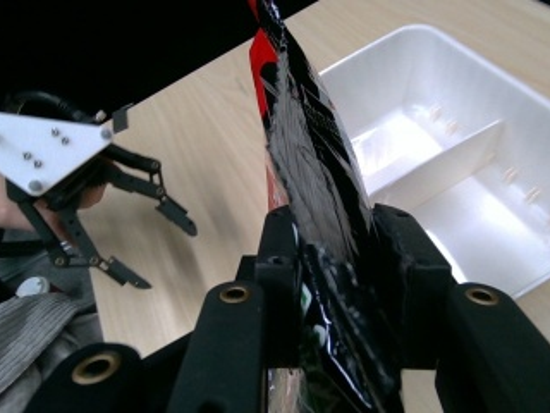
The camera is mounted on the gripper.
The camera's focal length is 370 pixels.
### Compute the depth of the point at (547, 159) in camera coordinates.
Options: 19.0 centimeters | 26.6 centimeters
26.6 centimeters

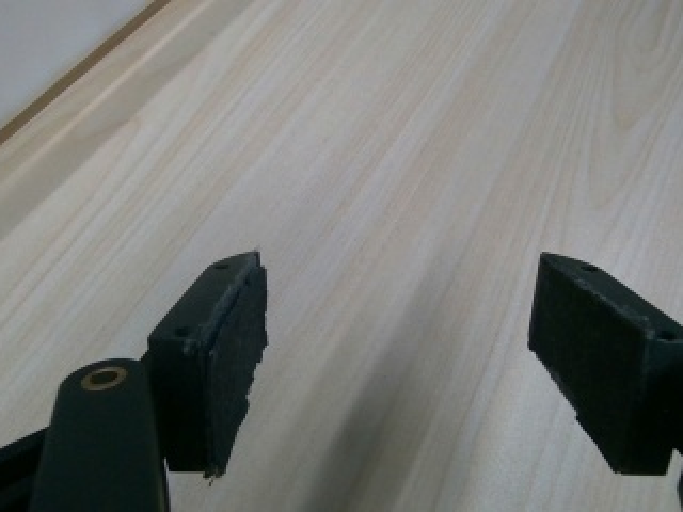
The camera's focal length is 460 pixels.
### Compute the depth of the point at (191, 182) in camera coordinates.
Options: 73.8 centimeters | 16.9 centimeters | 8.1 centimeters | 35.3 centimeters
16.9 centimeters

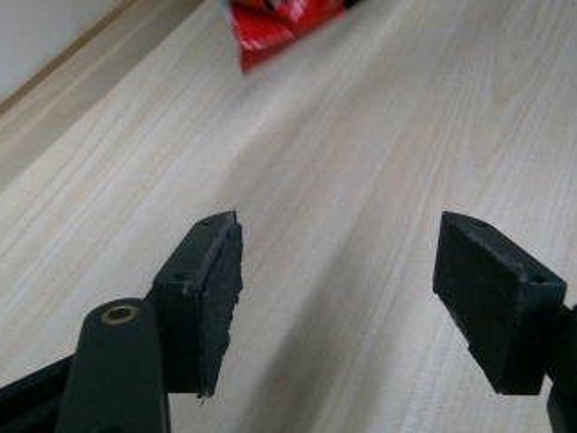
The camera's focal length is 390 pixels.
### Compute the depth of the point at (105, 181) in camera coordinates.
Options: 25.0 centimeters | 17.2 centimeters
17.2 centimeters

